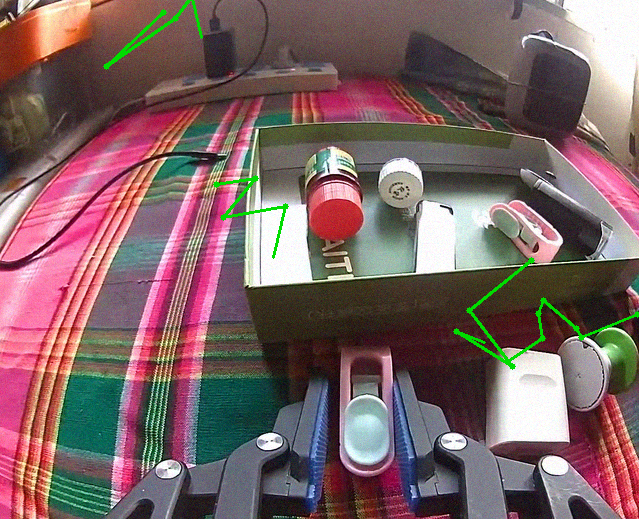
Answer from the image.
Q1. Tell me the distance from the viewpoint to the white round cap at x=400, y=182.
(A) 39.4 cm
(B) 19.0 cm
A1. B

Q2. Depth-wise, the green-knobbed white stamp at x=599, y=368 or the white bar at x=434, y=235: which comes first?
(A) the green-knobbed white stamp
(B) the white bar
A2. A

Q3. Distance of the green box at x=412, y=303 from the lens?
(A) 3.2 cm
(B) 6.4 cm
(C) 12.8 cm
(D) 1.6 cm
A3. C

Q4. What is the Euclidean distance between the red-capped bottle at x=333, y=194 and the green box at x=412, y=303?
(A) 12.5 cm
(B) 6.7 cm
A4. B

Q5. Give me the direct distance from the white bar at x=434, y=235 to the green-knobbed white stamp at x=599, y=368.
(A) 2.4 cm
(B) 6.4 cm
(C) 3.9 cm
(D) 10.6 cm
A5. D

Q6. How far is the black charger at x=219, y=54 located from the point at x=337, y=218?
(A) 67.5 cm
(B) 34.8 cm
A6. B

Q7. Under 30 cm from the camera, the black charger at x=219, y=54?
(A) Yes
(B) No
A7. B

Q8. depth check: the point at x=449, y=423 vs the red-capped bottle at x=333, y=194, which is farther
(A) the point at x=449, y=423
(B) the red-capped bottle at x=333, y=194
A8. B

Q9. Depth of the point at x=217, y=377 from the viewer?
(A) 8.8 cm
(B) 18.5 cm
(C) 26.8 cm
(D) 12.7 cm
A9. D

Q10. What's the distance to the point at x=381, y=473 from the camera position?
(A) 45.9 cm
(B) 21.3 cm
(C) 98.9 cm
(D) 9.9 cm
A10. D

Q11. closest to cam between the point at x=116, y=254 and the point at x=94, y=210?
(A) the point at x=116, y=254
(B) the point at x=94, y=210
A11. A

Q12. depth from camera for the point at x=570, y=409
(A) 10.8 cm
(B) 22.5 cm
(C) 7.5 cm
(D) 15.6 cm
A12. A

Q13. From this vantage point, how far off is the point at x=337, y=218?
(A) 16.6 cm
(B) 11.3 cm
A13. A

